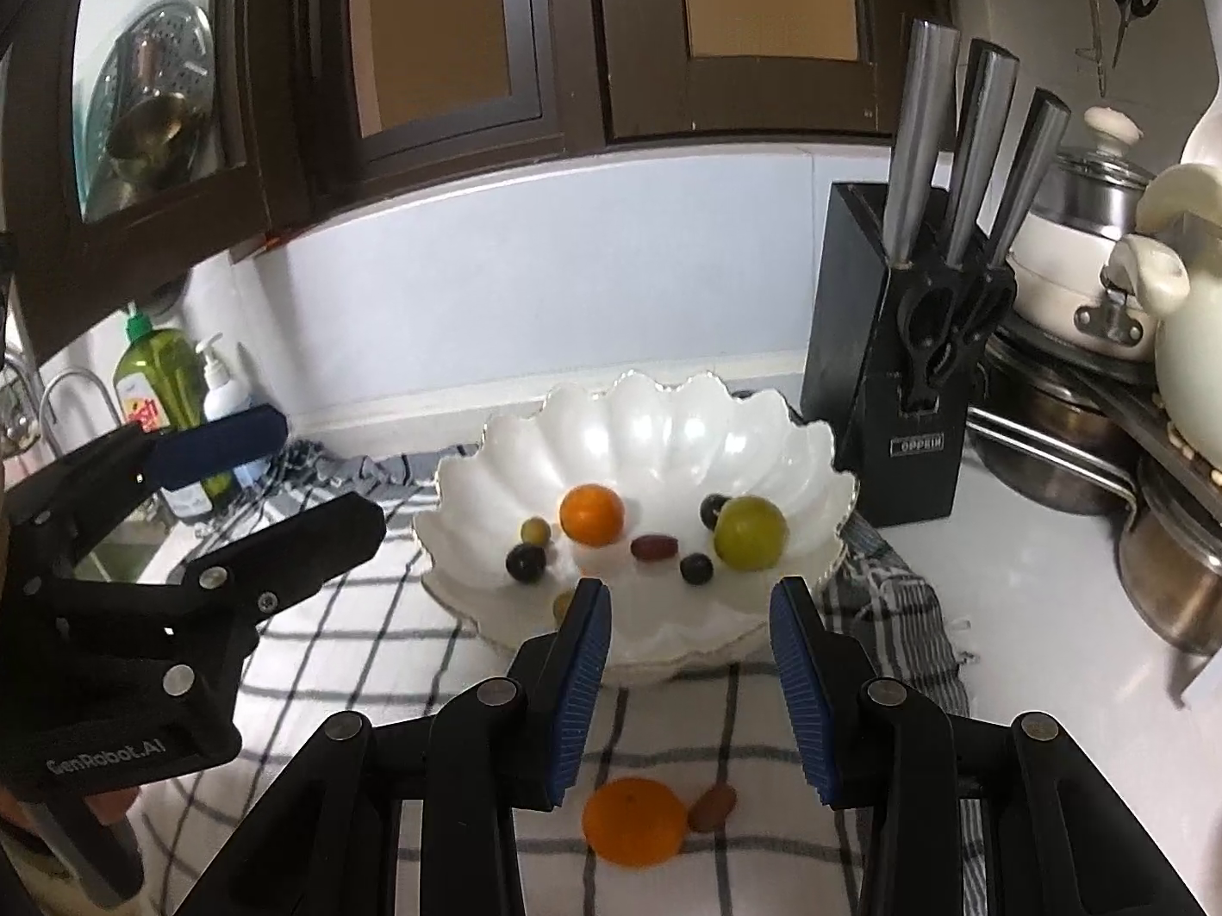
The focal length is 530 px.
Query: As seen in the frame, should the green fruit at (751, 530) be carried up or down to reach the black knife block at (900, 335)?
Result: up
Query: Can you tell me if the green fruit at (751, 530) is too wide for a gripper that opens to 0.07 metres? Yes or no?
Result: no
